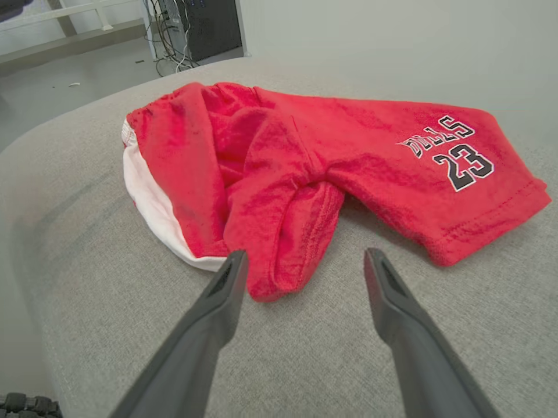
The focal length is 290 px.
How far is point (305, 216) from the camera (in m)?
0.167
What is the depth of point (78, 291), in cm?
20.0
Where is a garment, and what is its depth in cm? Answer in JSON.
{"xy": [336, 151], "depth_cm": 18.7}
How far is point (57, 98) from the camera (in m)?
1.237
